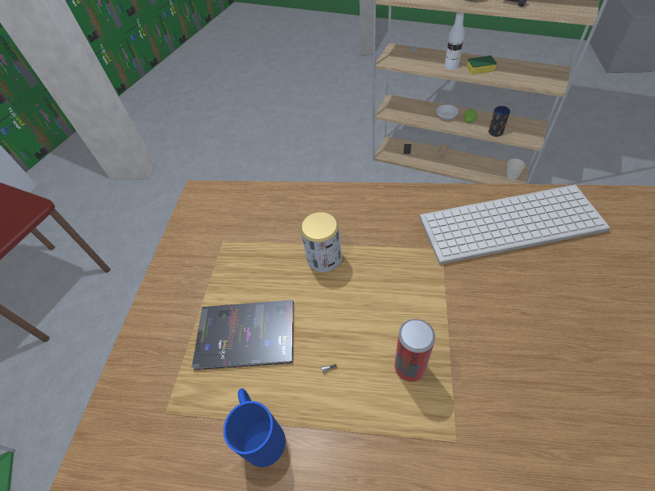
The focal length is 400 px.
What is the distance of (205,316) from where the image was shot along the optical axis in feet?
2.552

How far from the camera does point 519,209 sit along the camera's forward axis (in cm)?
86.4

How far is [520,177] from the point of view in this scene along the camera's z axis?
6.713 ft

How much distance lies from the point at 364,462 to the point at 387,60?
1693 millimetres

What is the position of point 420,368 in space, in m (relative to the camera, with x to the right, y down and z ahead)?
(0.145, 0.193, 0.631)

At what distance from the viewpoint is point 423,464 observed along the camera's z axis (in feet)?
1.991

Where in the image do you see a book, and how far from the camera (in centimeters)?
(245, 335), 74.6 centimeters

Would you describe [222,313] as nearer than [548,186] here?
Yes

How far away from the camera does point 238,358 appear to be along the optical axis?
0.721 metres

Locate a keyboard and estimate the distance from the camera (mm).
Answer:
(511, 223), 842 mm

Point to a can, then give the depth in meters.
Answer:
(413, 349), 0.577 meters

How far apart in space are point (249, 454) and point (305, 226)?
15.47 inches

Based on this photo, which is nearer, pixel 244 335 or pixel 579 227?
pixel 244 335

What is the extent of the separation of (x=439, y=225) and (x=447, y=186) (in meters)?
0.138

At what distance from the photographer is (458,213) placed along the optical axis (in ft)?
2.854

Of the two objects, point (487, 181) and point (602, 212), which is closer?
point (602, 212)

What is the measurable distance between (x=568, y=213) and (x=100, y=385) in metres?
0.976

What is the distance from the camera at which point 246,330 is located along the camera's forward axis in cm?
75.2

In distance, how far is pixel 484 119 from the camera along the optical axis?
192.8 cm

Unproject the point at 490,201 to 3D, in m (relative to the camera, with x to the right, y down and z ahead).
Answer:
(0.358, -0.096, 0.887)
